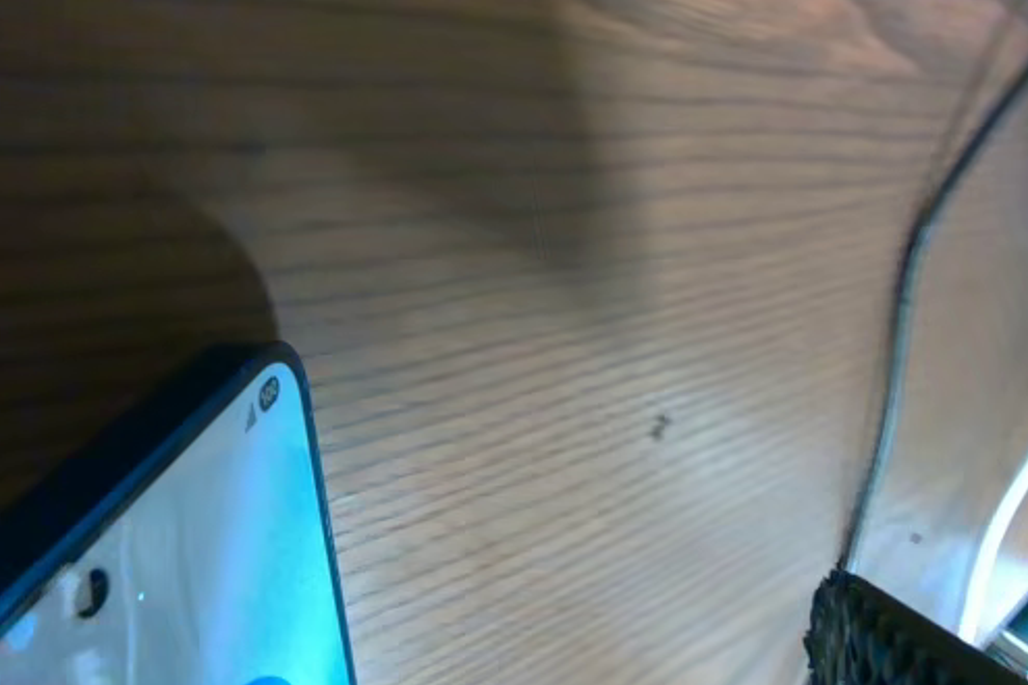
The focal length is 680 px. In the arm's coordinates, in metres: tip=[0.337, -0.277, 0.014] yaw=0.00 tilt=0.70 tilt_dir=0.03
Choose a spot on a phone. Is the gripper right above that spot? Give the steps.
Phone: pixel (127, 617)
Spot straight below the gripper: (434, 520)
Error right in the picture ~ -0.044 m
Error up in the picture ~ 0.022 m, ignoring height (the point only appears below the landing spot because of the viewpoint)
Picture right, in the arm's axes = (cos(yaw), sin(yaw)) = (cos(0.00), sin(0.00)) = (1.000, 0.000)
Picture up, in the arm's axes = (-sin(yaw), cos(yaw)) = (0.000, 1.000)
Move = error right * picture right + error up * picture up = -0.044 * (1.000, 0.000) + 0.022 * (0.000, 1.000) = (-0.044, 0.022) m
Goal = tip + move = (0.337, -0.277) + (-0.044, 0.022) = (0.293, -0.255) m
Length of the move = sqrt((-0.044)**2 + 0.022**2) = 0.049 m
Lined up (within 0.02 m)? 0.049 >= 0.02, so no
